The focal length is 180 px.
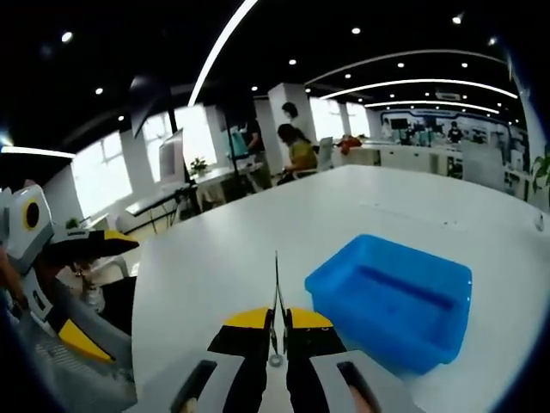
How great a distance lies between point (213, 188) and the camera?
9.447ft

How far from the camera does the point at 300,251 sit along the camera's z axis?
315 mm

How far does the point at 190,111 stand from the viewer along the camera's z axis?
11.352 ft

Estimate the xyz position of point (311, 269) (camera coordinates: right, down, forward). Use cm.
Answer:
(5.2, 7.5, 26.4)

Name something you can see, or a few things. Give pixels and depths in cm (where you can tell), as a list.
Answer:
- container (391, 300): 17.0 cm
- tweezers (277, 288)

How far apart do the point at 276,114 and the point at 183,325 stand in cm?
453.6

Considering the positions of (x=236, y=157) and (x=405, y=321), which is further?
(x=236, y=157)

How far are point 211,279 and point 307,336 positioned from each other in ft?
0.829

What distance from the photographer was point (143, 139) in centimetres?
304.1

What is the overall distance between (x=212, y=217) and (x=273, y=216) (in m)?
0.231

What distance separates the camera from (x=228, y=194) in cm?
274.1

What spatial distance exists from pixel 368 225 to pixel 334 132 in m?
5.880

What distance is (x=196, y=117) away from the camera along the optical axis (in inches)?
142.02

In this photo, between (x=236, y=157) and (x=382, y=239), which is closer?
(x=382, y=239)

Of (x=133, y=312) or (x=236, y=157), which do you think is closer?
(x=133, y=312)

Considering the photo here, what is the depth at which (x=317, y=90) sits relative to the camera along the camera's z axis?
14.204ft

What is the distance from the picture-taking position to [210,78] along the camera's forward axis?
259.3 cm

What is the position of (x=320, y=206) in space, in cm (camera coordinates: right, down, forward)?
(12.1, -3.8, 49.5)
